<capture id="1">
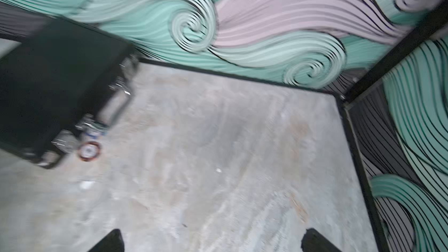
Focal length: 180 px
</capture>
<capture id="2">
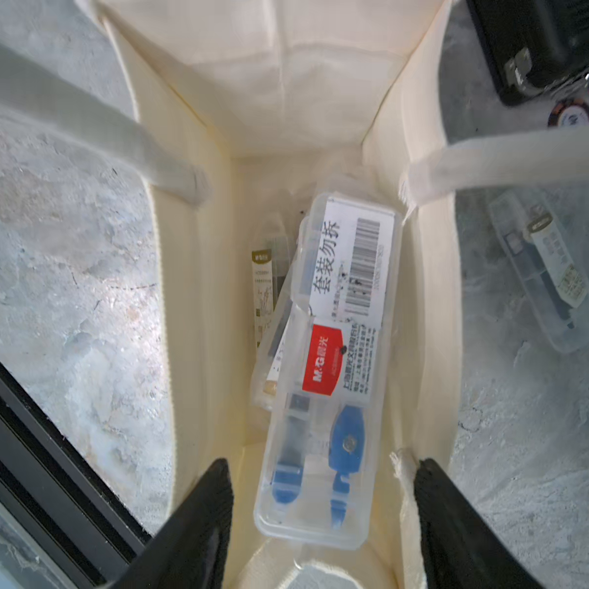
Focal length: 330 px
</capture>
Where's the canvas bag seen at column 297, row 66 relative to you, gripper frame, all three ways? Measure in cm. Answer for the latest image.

left 0.8 / up 10.4 / forward 9.5

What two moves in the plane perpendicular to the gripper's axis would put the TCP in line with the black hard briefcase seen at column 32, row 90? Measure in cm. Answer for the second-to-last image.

left 32.6 / up 1.3

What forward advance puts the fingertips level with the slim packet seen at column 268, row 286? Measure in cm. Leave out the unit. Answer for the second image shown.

14.3

